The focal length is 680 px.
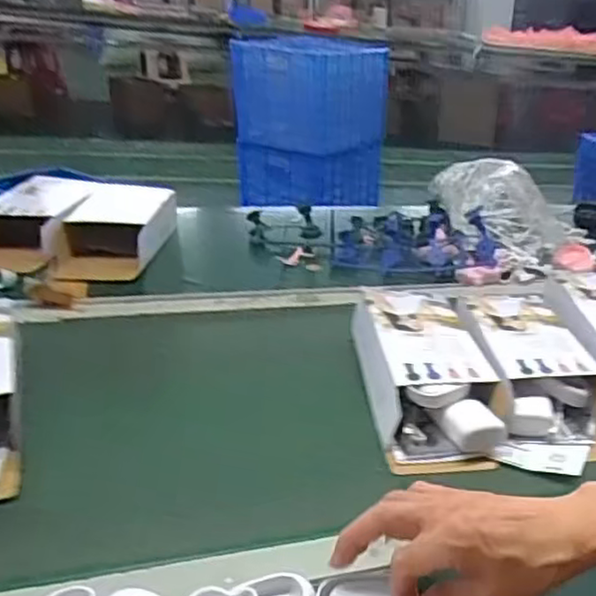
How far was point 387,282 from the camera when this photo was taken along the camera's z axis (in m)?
0.897

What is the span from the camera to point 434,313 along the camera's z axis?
0.701 meters

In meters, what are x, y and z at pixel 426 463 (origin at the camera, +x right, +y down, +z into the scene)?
(0.109, 0.139, 0.549)

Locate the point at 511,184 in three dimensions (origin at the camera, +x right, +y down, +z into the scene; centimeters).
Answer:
(31.7, -16.0, 100.0)

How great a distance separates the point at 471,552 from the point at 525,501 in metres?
0.050

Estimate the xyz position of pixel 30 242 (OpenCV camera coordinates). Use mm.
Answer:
(-314, -53, 960)

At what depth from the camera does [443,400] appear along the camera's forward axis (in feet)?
1.876

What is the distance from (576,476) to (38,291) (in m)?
0.594

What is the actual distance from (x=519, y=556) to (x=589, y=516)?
49 mm

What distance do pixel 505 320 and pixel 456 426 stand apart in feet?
0.595

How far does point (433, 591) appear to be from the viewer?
37.4 centimetres

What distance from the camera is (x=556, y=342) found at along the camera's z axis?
2.133 feet

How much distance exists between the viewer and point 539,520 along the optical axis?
1.165 ft

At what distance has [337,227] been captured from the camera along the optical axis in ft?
3.427

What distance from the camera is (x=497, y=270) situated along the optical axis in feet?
2.977

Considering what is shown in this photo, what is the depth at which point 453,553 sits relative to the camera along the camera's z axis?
35.5 centimetres
